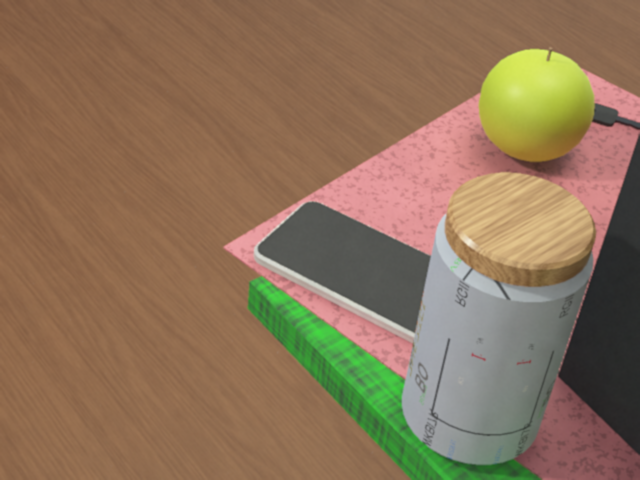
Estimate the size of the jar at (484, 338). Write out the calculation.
Physical size ≈ 16.0 cm
Endpoints: (445, 455), (538, 178)
Size in the image = sqrt((538 - 445)^2 + (455 - 178)^2) = 292 px
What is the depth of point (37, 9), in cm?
229.6
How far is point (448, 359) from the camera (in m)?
0.580
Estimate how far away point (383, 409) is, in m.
0.652
